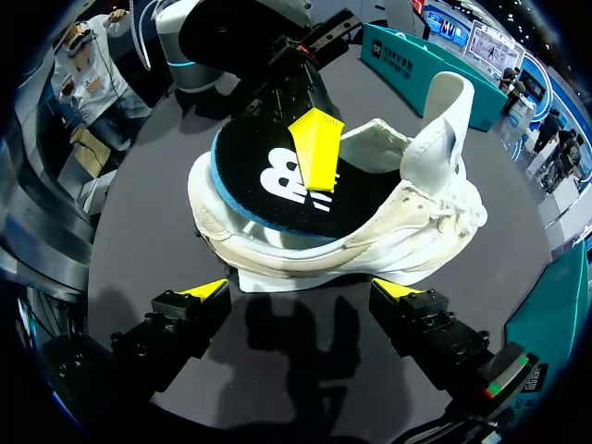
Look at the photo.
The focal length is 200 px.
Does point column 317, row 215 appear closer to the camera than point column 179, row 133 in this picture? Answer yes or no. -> yes
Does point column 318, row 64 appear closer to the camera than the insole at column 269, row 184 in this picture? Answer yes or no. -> no
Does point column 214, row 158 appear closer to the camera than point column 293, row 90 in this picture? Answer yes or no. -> yes
